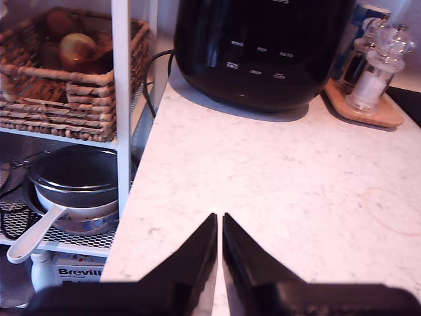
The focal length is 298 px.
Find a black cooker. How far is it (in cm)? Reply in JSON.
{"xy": [263, 46], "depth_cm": 36.4}
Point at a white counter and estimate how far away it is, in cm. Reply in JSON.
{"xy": [276, 178], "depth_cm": 34.0}
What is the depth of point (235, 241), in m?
0.102
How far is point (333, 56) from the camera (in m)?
0.391
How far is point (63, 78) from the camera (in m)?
0.399
